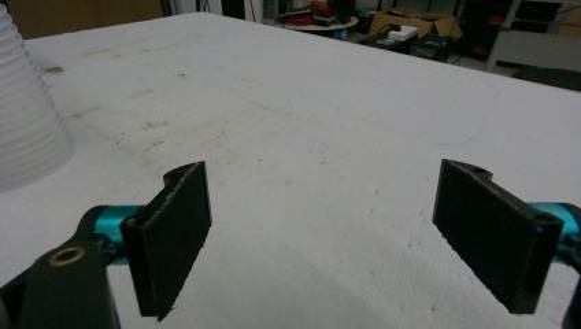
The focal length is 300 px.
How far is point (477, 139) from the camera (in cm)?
23.8
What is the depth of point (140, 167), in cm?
20.5
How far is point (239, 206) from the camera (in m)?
0.177
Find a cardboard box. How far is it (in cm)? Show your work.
Pixel: (436, 23)
Edges: (374, 20), (458, 25)
Apparent size = √((458 − 374)² + (25 − 20)²) = 84 px
True size ≈ 61.6 cm
Distance = focal length × true size / apparent size = 300 × 61.6 / 84 = 220.0 cm
